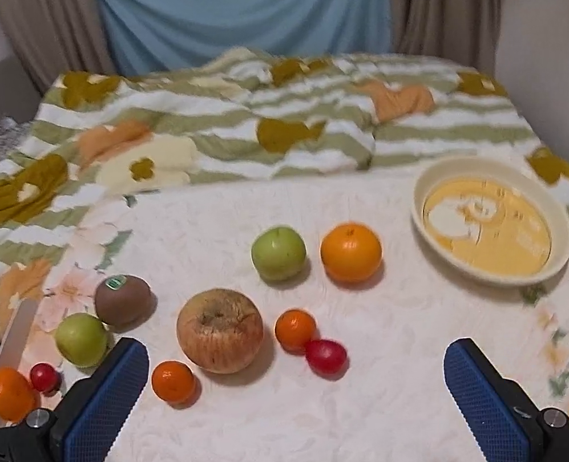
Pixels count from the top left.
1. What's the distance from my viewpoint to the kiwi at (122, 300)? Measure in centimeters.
31.6 centimeters
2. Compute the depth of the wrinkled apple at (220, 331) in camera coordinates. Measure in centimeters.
25.2 centimeters
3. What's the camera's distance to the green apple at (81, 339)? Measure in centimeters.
28.1 centimeters
